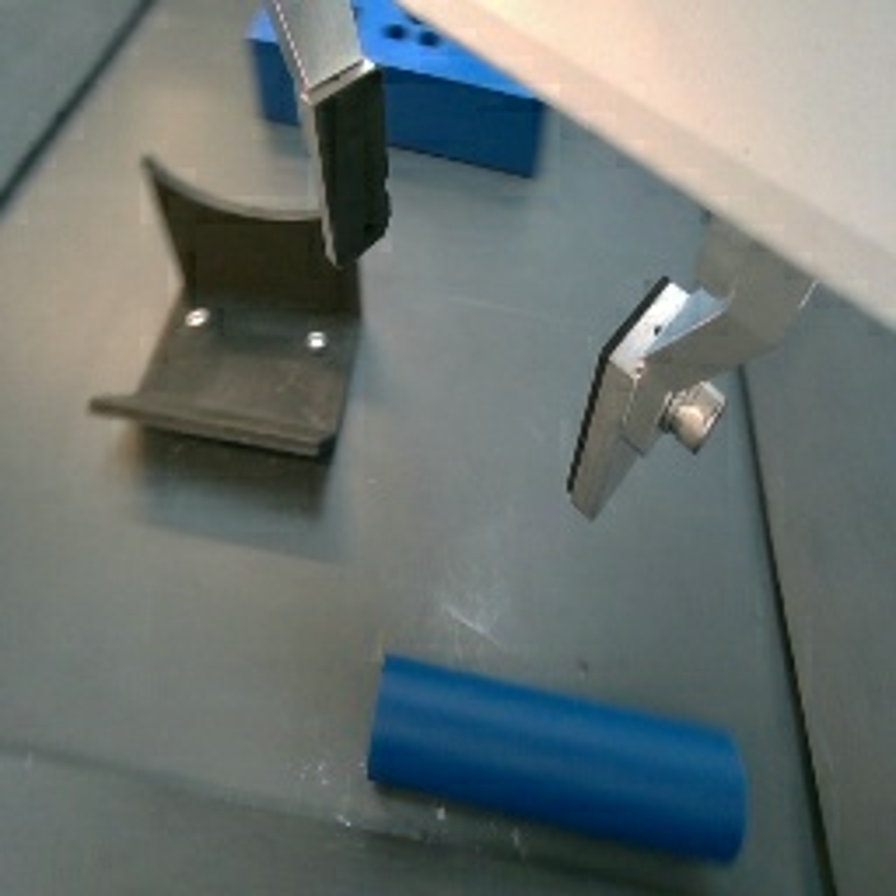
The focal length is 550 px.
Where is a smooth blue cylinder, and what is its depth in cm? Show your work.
Pixel: (635, 778)
Opposite edges: (375, 719), (744, 803)
Apparent size = √((744 − 375)² + (803 − 719)²) = 378 px
Real size ≈ 14.6 cm
Distance from the camera = focal length × real size / apparent size = 550 × 14.6 / 378 = 21.2 cm
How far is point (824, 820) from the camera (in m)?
0.239
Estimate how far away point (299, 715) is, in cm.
25.4
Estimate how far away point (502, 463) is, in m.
0.318
